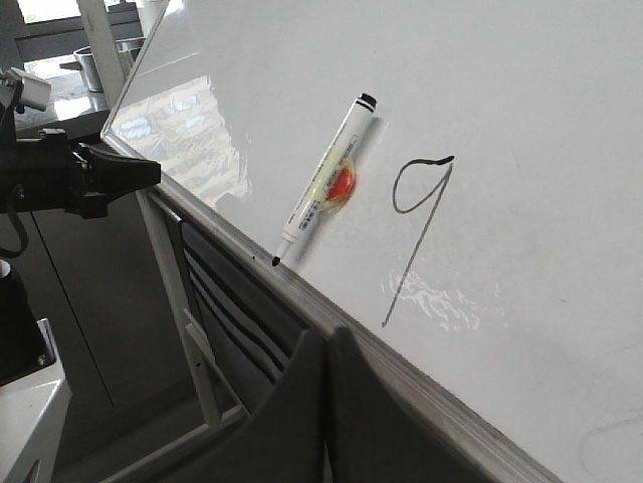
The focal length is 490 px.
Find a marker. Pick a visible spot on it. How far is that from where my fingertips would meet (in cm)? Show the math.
Where the fingertips would meet: pixel (328, 364), depth ≈ 11.7 cm
Marker: pixel (354, 126), depth ≈ 34.6 cm
Forward = object depth - fingertip depth = 34.6 - 11.7 = 22.9 cm
Right of the fingertips ≈ 2.0 cm
Down from the fingertips ≈ -10.5 cm
Straight-line distance = √(forward² + right² + down²) = √(22.9² + 2.0² + (-10.5)²) = 25.3 cm
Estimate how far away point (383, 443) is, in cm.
6.8
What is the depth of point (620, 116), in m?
0.239
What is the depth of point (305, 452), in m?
0.067
